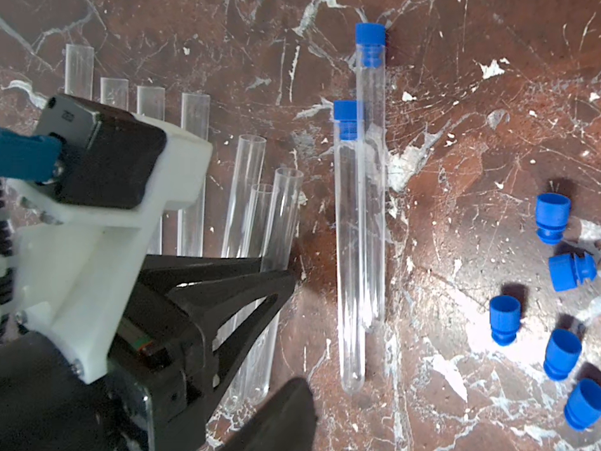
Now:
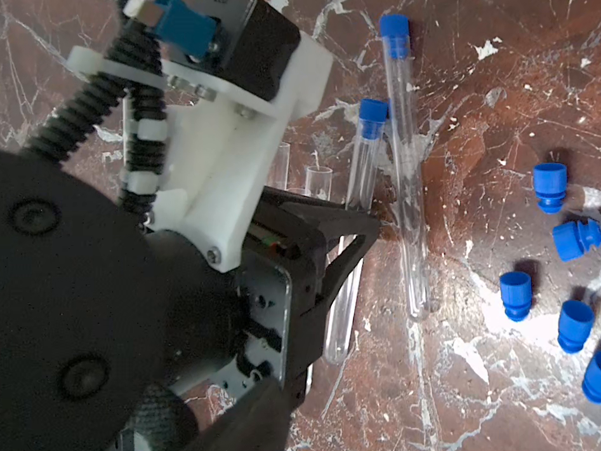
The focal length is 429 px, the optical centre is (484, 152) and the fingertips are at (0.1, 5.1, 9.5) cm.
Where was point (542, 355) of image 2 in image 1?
[524, 378]
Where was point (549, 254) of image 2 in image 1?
[541, 281]
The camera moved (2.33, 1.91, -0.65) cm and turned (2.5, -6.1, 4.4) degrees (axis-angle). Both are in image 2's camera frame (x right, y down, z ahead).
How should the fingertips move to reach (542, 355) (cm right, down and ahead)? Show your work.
Same point in image 1: (524, 378)
Lens distortion: small
Corrected for the turn = (524, 378) rotated by (-2.5, 6.1, -4.4) degrees = (591, 401)
Shift in x = 591 − 542 = 49 px
Pixels from centre = 591 − 484 = 107 px
Depth = (focal length × move right − pixels from centre × move ahead) / shift = (429 × 2.33 − 107 × (-0.65)) / 49 = (999.57 − (-69.55)) / 49 = 1069.12 / 49 = 21.8 cm
Right of the camera ≈ 3.0 cm
Down from the camera ≈ 9.6 cm
From the fingertips = (right, down, depth) − fingertips = (3.0, 9.6, 21.8) − (0.1, 5.1, 9.5) = (2.9, 4.5, 12.3) cm
Between the fingers? no
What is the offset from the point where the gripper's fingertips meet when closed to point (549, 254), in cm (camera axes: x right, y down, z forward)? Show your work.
Same point in image 1: (541, 281)
Lens distortion: small
Corrected for the turn = (541, 281) rotated by (-2.5, 6.1, -4.4) degrees = (600, 298)
Shift in x = 600 − 549 = 51 px
Pixels from centre = 600 − 484 = 116 px
Depth = (focal length × move right − pixels from centre × move ahead) / shift = (429 × 2.33 − 116 × (-0.65)) / 51 = (999.57 − (-75.4)) / 51 = 1074.97 / 51 = 21.1 cm
Right of the camera ≈ 3.2 cm
Down from the camera ≈ 4.7 cm
From the fingertips = (right, down, depth) − fingertips = (3.2, 4.7, 21.1) − (0.1, 5.1, 9.5) = (3.1, -0.4, 11.6) cm
Between the fingers? no
